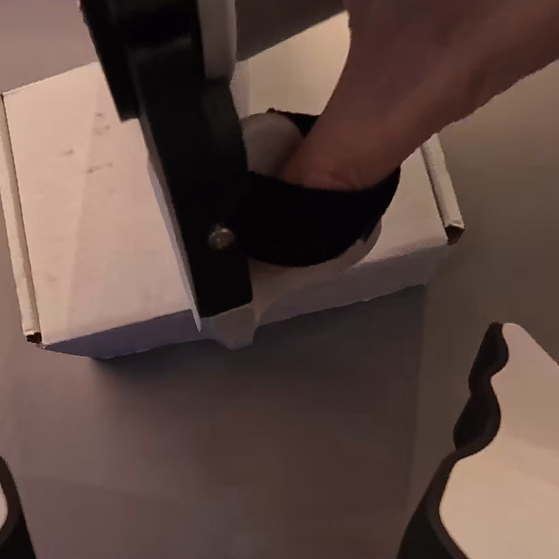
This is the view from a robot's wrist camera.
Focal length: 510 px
> Of the point at (244, 537) and the point at (550, 186), which has the smaller depth?
The point at (244, 537).
> Of the point at (80, 323) and the point at (440, 284), which has the smaller depth?
The point at (80, 323).
> Of the point at (64, 115) and the point at (525, 385), which has the smaller depth?
The point at (525, 385).
